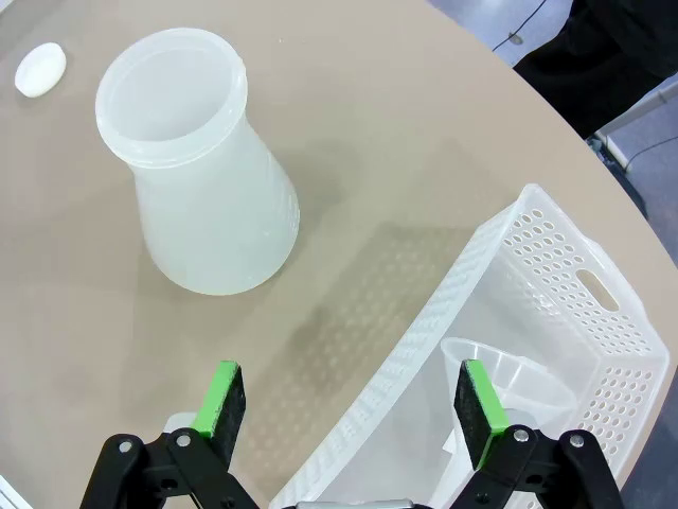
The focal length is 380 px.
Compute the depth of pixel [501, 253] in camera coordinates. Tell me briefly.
Estimated at 29.6 cm.

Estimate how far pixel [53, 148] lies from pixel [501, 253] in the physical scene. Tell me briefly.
Around 37.9 cm, point to point.

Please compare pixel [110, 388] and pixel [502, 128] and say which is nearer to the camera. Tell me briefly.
Pixel [110, 388], by the look of it.

